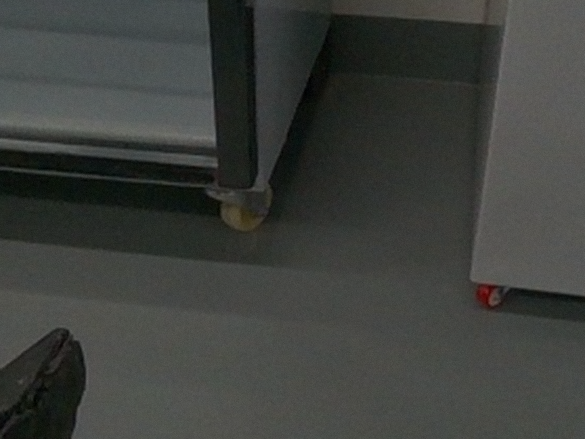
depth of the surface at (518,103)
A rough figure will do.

roughly 71 centimeters

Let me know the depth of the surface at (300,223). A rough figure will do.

roughly 104 centimeters

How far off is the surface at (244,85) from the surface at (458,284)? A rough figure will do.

roughly 35 centimeters

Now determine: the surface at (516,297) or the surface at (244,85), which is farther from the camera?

the surface at (516,297)

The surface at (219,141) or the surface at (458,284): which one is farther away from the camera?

the surface at (458,284)

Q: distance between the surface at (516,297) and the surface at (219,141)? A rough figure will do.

roughly 37 centimeters

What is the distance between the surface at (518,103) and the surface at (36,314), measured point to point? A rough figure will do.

roughly 55 centimeters

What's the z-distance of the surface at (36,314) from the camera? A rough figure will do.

roughly 92 centimeters

